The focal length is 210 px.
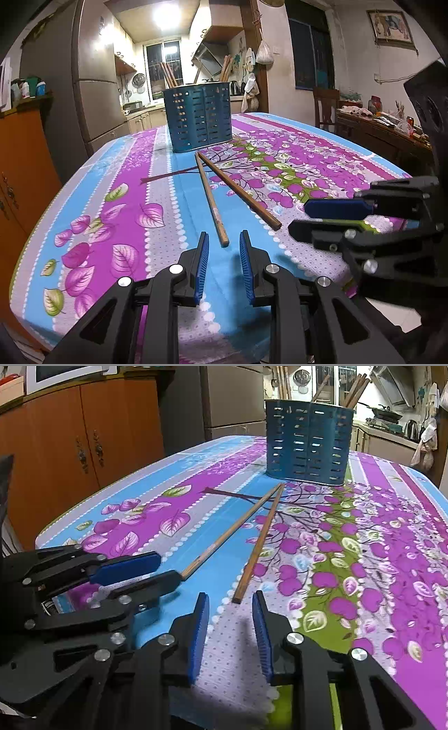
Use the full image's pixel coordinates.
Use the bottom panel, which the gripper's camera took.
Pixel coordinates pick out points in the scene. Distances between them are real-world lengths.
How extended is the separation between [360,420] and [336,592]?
3672 mm

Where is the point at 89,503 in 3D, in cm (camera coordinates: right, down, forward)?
(-26.6, -8.8, 35.5)

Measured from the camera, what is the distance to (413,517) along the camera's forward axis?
23.8 cm

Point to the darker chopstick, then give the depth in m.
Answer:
(259,542), 0.212 m

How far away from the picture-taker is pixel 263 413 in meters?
1.195

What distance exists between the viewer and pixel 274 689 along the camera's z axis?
0.337 feet

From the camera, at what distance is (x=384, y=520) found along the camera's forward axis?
235 mm

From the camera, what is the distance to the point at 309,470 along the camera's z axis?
0.322 m

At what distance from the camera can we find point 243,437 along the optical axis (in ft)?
2.439

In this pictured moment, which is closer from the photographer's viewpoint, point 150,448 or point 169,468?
point 169,468

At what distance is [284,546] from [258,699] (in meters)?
0.145

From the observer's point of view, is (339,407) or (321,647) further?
(339,407)

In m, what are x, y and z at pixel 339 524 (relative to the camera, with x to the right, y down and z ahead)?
(0.141, -0.029, 0.231)

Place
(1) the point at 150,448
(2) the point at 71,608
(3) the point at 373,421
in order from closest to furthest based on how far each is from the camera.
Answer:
(2) the point at 71,608 < (1) the point at 150,448 < (3) the point at 373,421

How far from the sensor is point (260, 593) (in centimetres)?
11.9

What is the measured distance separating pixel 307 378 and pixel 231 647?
3815 millimetres

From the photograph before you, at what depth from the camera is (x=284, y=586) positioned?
167 millimetres

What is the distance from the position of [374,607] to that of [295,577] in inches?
2.96
